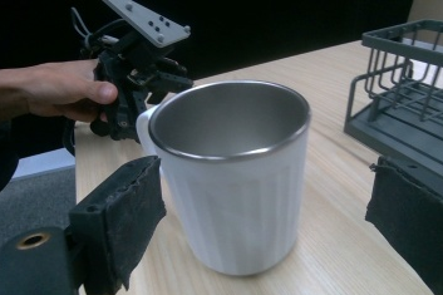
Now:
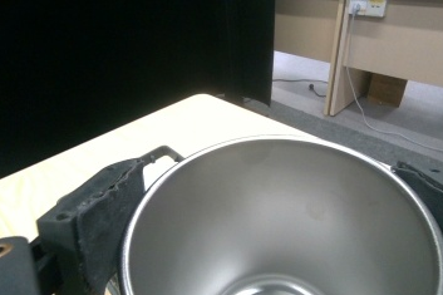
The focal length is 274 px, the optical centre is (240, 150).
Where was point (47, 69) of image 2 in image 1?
[204, 23]
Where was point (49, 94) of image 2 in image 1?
[200, 46]
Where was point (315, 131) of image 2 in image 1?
hidden
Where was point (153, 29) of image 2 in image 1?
out of view
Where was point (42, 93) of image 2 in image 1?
[196, 44]
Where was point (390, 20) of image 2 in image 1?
out of view
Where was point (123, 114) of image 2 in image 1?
hidden
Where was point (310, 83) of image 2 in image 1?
hidden
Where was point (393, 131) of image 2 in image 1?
out of view
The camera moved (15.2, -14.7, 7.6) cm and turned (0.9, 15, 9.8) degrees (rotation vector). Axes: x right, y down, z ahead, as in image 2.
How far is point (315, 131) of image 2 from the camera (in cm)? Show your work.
In image 1: hidden, so can't triangulate
Depth by eye ≈ 164.1 cm
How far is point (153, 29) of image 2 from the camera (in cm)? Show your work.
In image 1: out of view, so can't triangulate
Depth by eye ≈ 110.0 cm
